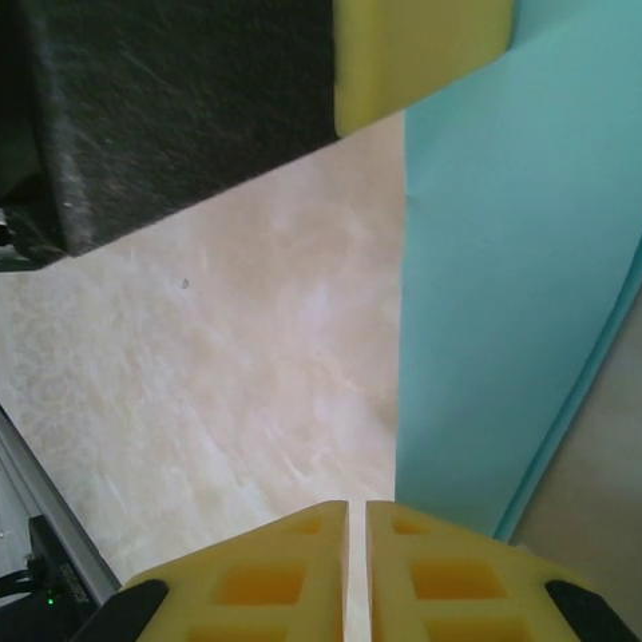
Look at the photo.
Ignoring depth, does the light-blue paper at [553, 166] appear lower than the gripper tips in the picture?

no

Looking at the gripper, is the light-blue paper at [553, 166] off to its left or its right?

right

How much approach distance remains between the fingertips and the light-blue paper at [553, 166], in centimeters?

1.5

